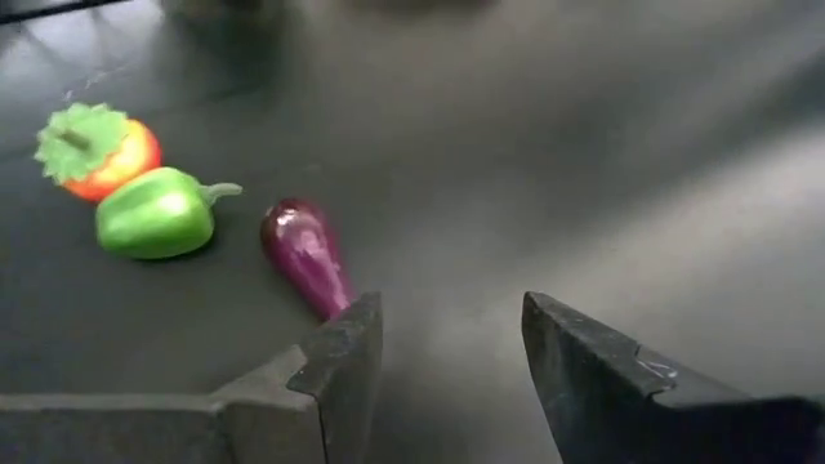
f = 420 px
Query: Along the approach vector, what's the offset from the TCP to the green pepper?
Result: roughly 3.5 cm
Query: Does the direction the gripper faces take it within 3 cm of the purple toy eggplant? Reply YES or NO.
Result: NO
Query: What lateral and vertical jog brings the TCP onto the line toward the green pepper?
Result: left 9.6 cm and up 1.4 cm
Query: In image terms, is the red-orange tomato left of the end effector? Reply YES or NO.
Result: YES
